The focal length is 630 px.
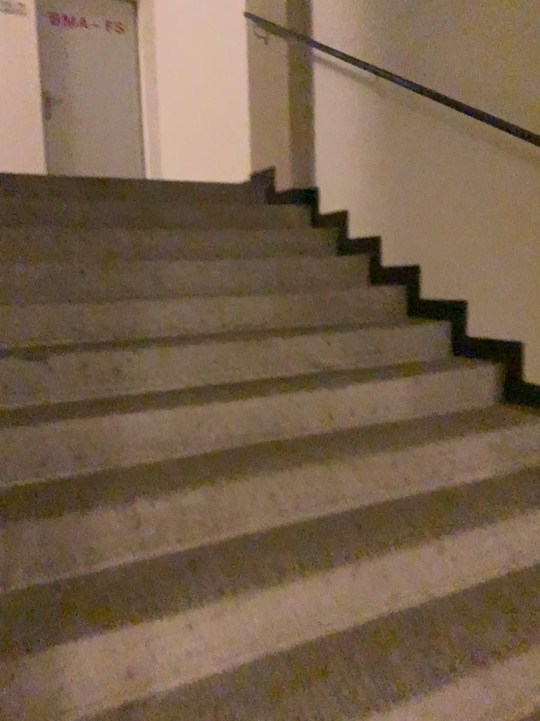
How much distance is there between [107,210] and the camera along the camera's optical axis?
3243 millimetres

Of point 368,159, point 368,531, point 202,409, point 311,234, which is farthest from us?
point 311,234

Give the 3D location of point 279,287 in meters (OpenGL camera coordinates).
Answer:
(0.04, 0.34, -2.96)

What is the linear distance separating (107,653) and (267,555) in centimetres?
47

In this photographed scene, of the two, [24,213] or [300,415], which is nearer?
[300,415]

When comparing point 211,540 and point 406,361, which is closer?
point 211,540

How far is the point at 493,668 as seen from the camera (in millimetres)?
1485

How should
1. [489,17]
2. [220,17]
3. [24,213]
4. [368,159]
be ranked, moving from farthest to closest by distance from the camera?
[220,17] → [368,159] → [24,213] → [489,17]

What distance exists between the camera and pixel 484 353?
2.68 metres

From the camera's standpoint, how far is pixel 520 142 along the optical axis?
241cm

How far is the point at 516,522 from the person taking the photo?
194 centimetres

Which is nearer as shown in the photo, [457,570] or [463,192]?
[457,570]

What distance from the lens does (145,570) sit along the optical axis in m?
1.54

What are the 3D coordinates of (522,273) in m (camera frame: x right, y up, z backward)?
(1.00, 0.34, -2.49)

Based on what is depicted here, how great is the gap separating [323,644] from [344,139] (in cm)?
278

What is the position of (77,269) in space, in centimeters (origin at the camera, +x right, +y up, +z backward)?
(-82, 39, -270)

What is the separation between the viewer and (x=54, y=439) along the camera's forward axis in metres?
1.85

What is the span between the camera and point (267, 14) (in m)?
3.74

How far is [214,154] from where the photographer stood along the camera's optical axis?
4.75 metres

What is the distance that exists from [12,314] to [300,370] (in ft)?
3.60

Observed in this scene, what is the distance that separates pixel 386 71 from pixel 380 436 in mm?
1943

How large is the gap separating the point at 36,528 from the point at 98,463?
0.29 meters

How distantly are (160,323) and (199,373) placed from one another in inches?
14.6
